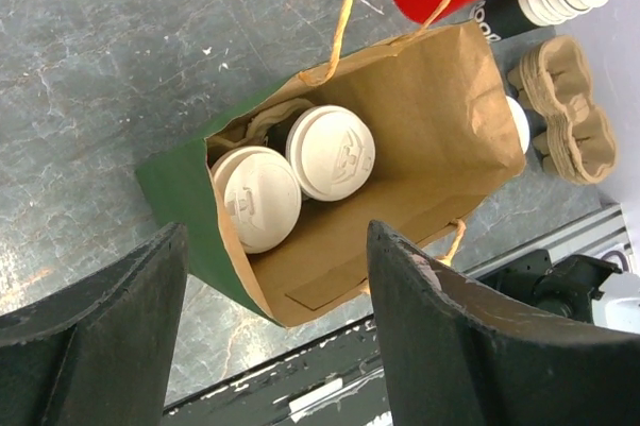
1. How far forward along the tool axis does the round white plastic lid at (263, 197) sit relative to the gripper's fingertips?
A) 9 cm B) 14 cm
B
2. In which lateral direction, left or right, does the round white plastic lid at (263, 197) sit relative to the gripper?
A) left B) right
A
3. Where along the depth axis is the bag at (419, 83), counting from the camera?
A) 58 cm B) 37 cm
B
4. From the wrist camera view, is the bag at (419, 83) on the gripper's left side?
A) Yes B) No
B
